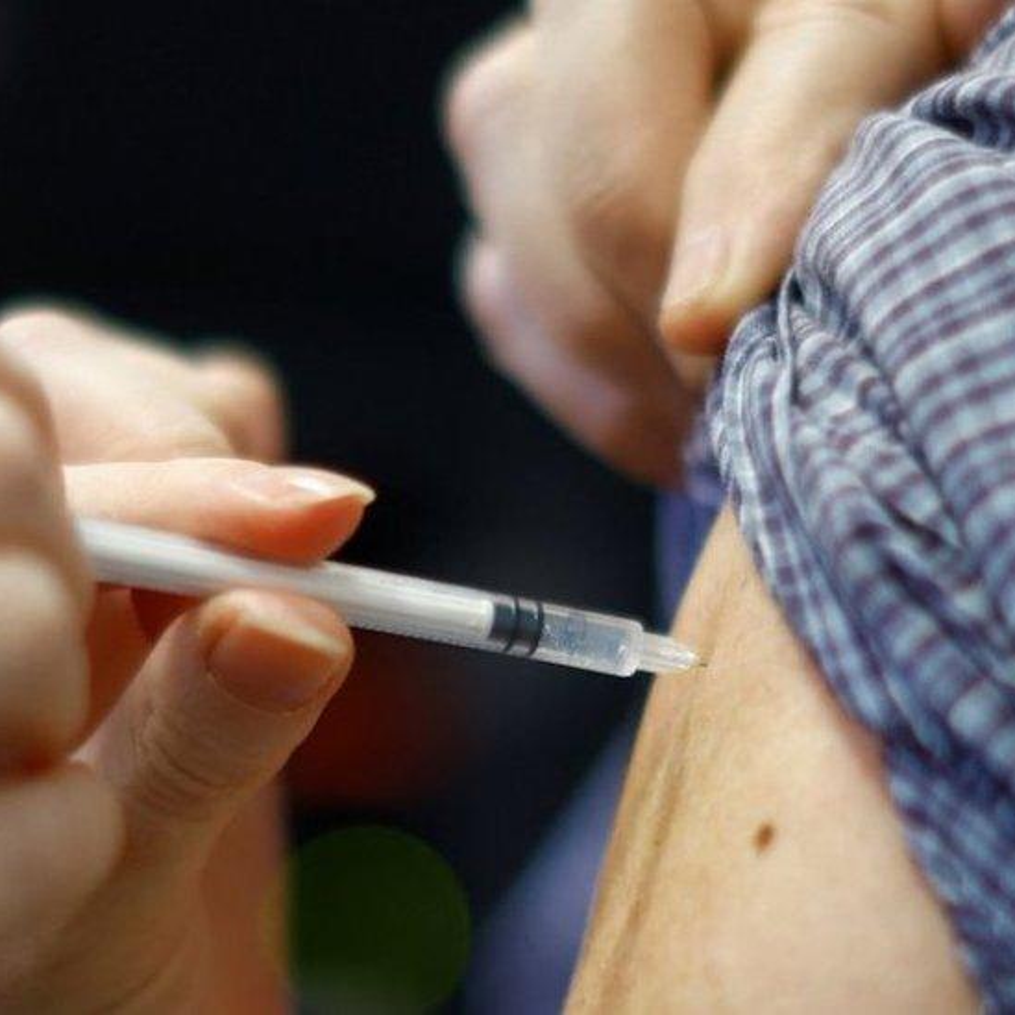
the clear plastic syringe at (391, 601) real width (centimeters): 0.6
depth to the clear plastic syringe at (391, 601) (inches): 11.9
